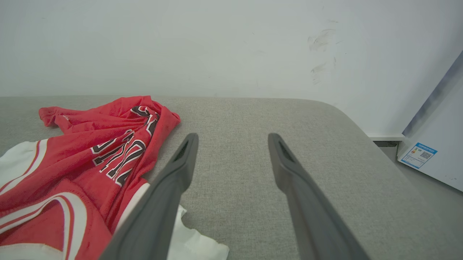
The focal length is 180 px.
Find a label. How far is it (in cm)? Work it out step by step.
Pixel: (418, 155)
Edge pixels: (411, 148), (425, 163)
Apparent size = √((425 - 411)² + (163 - 148)²) = 21 px
Actual size ≈ 8.0 cm
Distance from the camera = focal length · actual size / apparent size = 180 · 8.0 / 21 = 68.6 cm
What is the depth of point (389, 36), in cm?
52.8
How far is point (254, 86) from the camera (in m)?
0.615
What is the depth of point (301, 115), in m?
0.379
